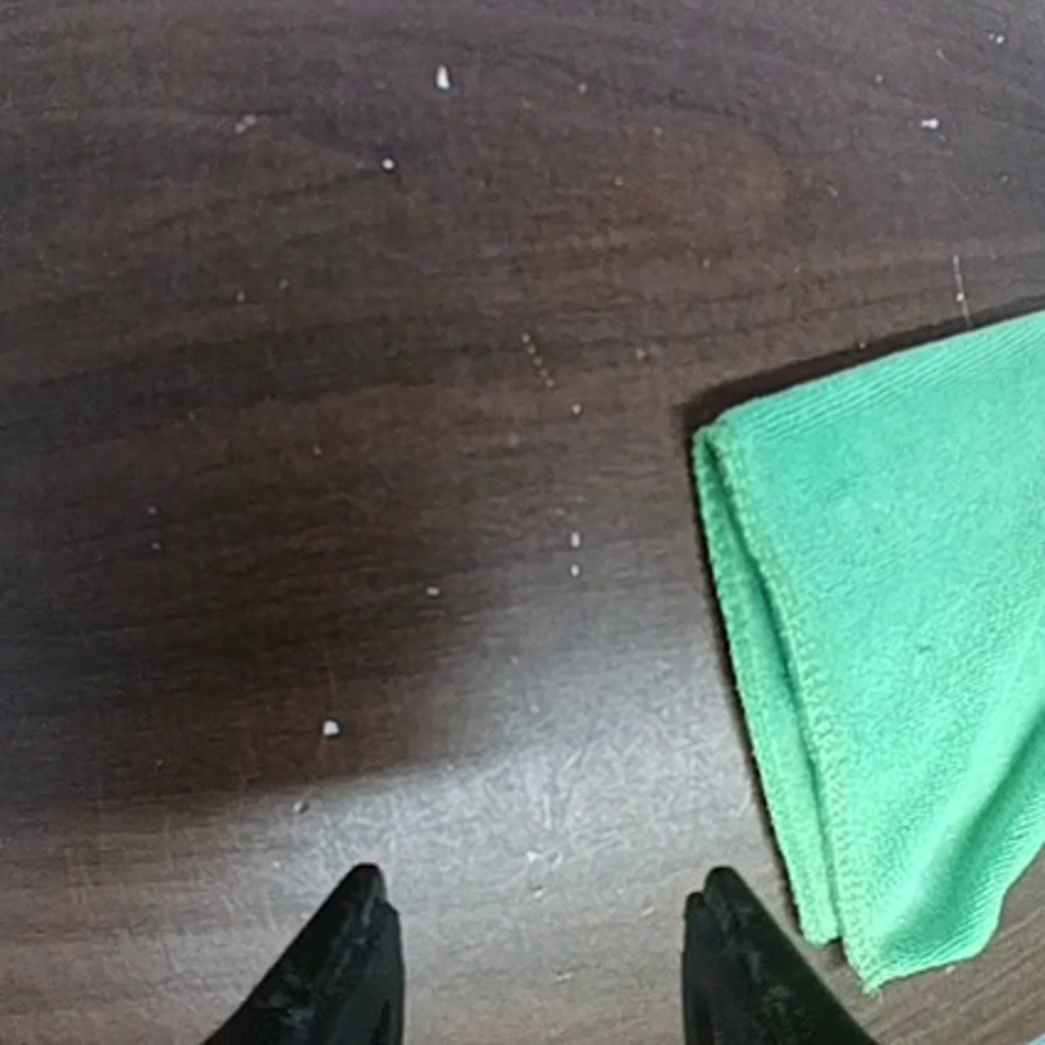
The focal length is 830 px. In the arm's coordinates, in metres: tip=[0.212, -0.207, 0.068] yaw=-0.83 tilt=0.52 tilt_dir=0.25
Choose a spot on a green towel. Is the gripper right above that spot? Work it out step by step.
Green towel: at (992, 563)
Where the gripper would land: (457, 763)
Offset right in the picture ~ 0.124 m
Offset up in the picture ~ 0.036 m
Picture right, in the arm's axes = (cos(yaw), sin(yaw)) = (cos(-0.83), sin(-0.83)) = (0.675, -0.738)
Picture up, in the arm's axes = (-sin(yaw), cos(yaw)) = (0.738, 0.675)
Move = offset right * picture right + offset up * picture up = 0.124 * (0.675, -0.738) + 0.036 * (0.738, 0.675) = (0.110, -0.067) m
Goal = tip + move = (0.212, -0.207) + (0.110, -0.067) = (0.322, -0.274) m
Distance to move = sqrt(0.110**2 + (-0.067)**2) = 0.129 m
Lined up (within 0.02 m)? 0.129 >= 0.02, so no
